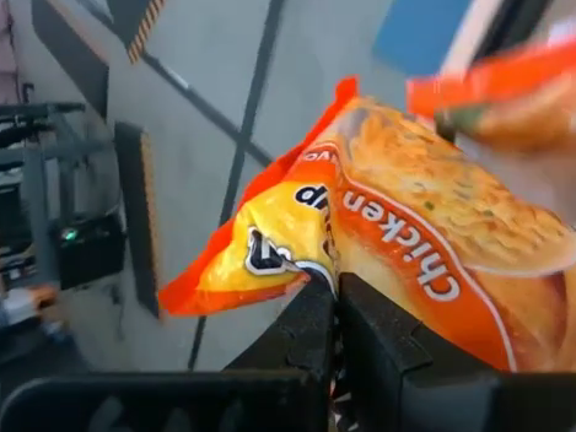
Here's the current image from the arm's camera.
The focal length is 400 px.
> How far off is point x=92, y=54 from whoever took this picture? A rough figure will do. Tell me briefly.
The range from the camera to point x=92, y=54 is 2.74m.
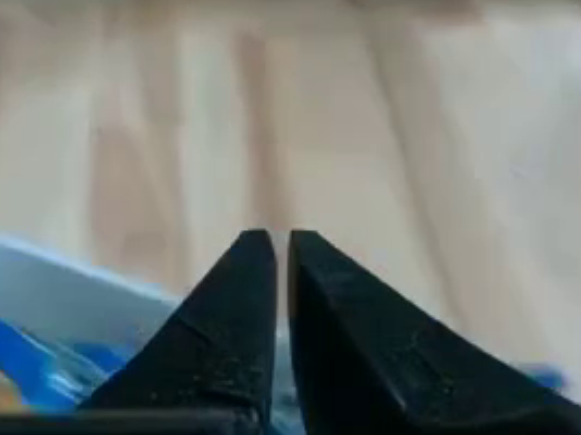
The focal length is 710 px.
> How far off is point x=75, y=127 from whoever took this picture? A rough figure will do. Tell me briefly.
The range from the camera to point x=75, y=127 is 0.30m.
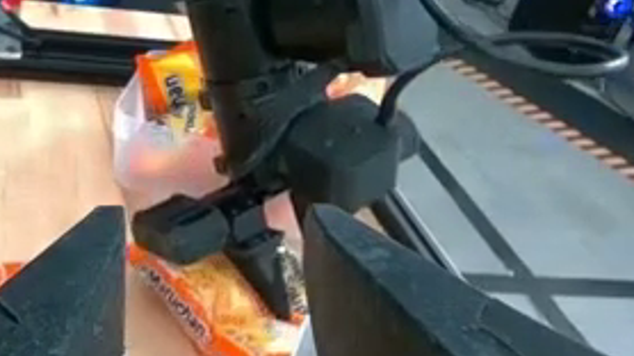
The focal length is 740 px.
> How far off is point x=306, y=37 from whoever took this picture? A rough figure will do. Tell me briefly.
The range from the camera to point x=306, y=37 is 0.38m.
